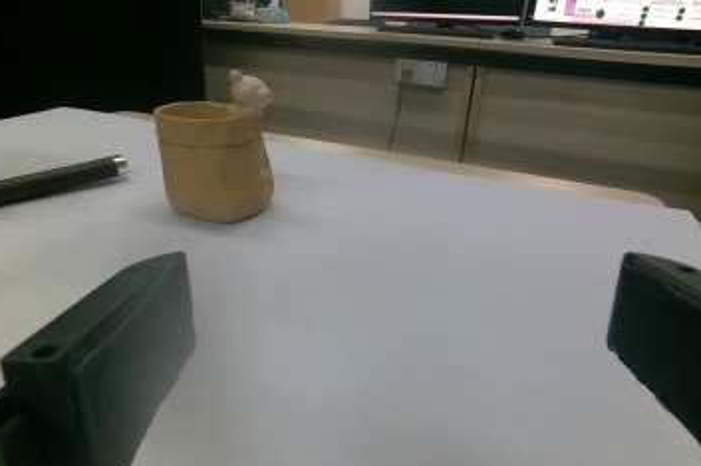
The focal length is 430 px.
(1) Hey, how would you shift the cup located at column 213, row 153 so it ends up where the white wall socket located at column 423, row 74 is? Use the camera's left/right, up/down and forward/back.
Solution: right by 0.311 m, up by 0.479 m, forward by 1.116 m
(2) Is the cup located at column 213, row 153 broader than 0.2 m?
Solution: no
